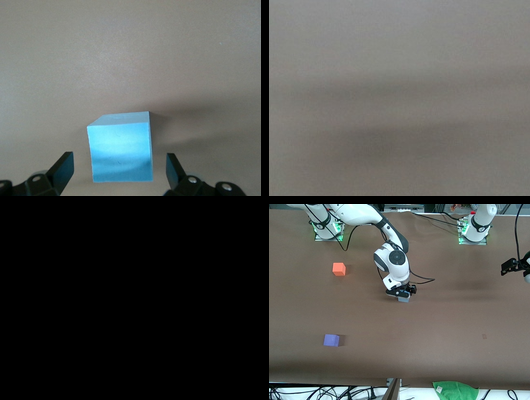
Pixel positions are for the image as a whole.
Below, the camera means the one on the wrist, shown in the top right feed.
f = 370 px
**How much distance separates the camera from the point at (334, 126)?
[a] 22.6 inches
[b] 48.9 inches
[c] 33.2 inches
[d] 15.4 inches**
[a]

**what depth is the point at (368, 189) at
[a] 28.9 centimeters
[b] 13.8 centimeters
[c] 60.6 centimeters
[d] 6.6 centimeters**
[c]

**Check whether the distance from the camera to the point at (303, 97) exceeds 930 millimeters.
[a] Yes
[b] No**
[b]

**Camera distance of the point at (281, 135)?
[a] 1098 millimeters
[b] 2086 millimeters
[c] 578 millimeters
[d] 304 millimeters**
[c]

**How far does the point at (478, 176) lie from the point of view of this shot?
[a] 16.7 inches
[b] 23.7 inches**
[b]

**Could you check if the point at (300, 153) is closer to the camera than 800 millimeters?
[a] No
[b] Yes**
[b]

